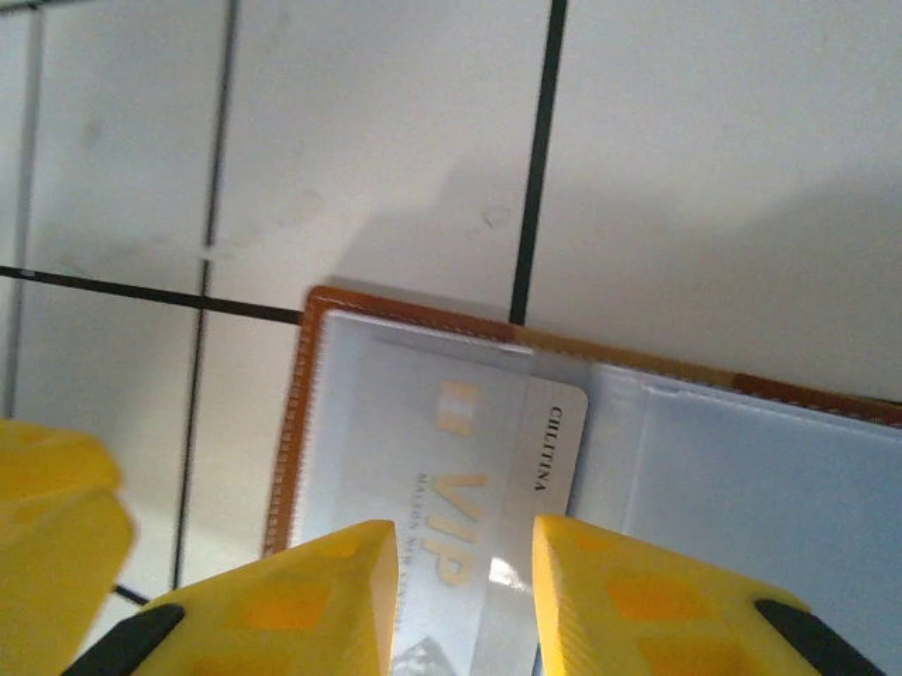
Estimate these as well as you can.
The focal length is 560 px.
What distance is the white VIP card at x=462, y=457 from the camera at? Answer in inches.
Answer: Depth: 4.9 in.
